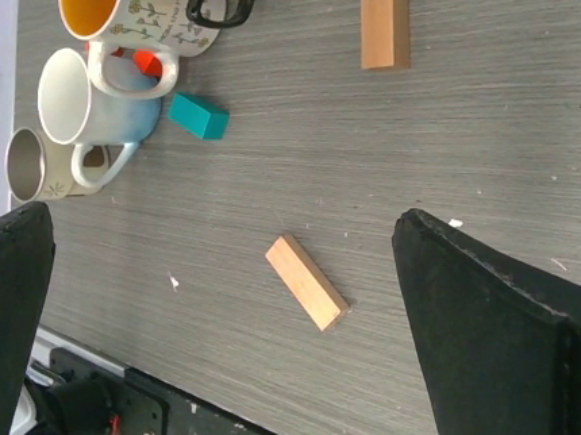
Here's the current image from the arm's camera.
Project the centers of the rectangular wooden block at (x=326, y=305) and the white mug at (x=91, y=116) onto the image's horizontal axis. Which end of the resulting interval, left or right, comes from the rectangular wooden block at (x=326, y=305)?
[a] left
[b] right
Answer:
b
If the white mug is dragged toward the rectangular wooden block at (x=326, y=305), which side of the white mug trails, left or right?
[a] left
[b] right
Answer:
a
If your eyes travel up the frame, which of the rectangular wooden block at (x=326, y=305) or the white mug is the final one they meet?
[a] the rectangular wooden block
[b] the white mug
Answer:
b
